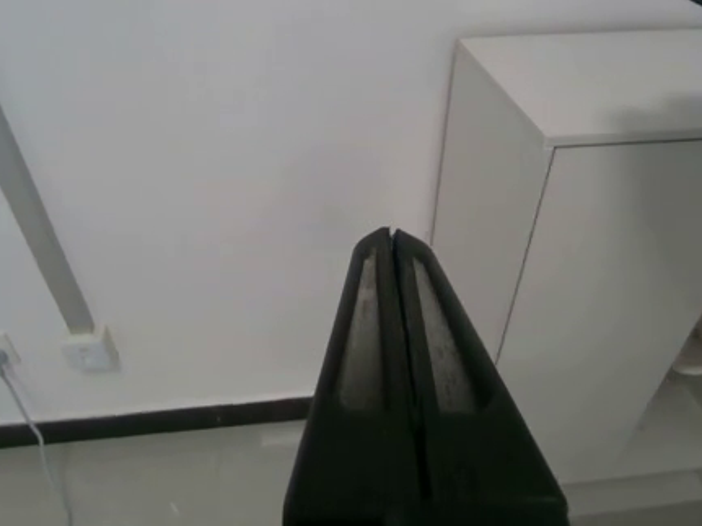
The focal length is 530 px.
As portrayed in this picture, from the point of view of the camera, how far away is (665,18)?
2.513ft

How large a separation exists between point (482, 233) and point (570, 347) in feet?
0.618

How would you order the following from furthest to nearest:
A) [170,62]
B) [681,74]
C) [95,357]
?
[95,357]
[170,62]
[681,74]

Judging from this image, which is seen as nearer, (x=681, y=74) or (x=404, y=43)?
(x=681, y=74)

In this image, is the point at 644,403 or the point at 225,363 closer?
the point at 644,403

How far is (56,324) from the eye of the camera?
0.962 metres

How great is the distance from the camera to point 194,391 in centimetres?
113.7

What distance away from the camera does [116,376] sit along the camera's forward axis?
1075 mm

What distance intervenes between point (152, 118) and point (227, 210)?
0.599 feet

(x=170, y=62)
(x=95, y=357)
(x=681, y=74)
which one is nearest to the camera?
(x=681, y=74)

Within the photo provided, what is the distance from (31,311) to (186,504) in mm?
493

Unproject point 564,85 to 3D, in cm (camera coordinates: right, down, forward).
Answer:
(23.5, -19.6, 59.0)

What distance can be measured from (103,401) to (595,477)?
39.12 inches

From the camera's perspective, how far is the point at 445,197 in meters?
0.839

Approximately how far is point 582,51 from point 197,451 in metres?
1.051

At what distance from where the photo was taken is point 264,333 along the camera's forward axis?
104.8cm

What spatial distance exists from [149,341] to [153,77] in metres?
0.517

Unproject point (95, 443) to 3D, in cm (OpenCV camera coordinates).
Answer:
(-56.8, 40.2, 117.2)

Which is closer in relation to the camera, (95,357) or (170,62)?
(170,62)

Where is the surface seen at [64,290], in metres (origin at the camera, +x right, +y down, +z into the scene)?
(-0.488, 0.047, 0.901)

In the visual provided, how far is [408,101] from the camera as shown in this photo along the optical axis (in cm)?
79.0

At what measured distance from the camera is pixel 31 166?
775 millimetres

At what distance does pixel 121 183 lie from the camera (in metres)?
0.807
